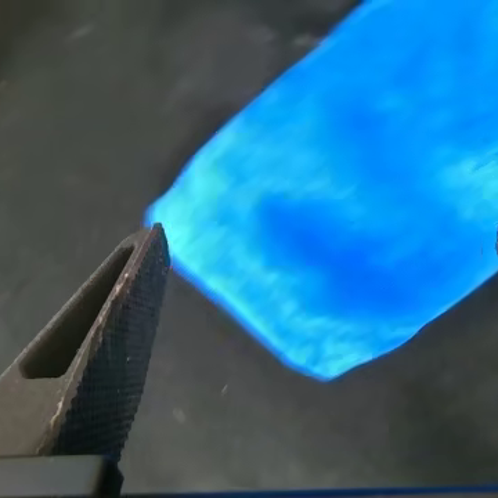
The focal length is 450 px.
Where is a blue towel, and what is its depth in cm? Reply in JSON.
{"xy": [458, 112], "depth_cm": 14.7}
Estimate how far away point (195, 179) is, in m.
0.171
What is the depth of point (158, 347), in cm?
24.1
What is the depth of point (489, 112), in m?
0.147
